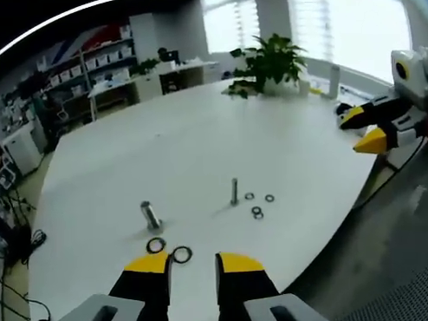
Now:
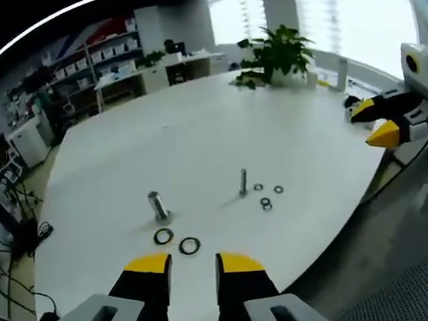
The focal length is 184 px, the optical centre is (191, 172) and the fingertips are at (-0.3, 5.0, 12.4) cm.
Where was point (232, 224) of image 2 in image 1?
[224, 232]
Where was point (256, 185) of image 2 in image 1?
[247, 194]
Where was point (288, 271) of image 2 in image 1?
[282, 276]
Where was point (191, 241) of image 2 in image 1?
[183, 250]
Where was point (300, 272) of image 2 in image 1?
[293, 278]
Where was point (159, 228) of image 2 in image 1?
[152, 237]
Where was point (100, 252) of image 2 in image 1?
[94, 260]
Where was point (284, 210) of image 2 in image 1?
[276, 218]
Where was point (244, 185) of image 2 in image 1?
[235, 194]
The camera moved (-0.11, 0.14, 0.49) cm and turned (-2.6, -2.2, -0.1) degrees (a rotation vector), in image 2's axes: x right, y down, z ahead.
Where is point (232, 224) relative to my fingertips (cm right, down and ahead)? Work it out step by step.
Same point in image 1: (224, 232)
Lens distortion: small
Corrected for the turn = (224, 232) rotated by (2.6, 2.2, 0.1) degrees = (231, 223)
Disparity in x = 231 - 232 = -1 px, too small to triangulate
Estimated depth: about 29.9 cm
Right of the camera: about 7.1 cm
Down from the camera: about 8.8 cm
Offset = (right, down, depth) - fingertips = (7.1, 8.8, 29.9) - (-0.3, 5.0, 12.4) = (7.4, 3.8, 17.5) cm
Would closing now pinch that exact spot? no
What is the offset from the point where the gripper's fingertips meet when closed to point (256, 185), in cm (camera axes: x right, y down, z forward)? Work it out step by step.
Same point in image 1: (247, 194)
Lens distortion: small
Corrected for the turn = (247, 194) rotated by (2.6, 2.2, 0.1) degrees = (255, 186)
Disparity in x = 255 - 256 = -1 px, too small to triangulate
Estimated depth: about 35.6 cm
Right of the camera: about 13.2 cm
Down from the camera: about 2.6 cm
Offset = (right, down, depth) - fingertips = (13.2, 2.6, 35.6) - (-0.3, 5.0, 12.4) = (13.5, -2.4, 23.2) cm
Would closing now pinch that exact spot? no
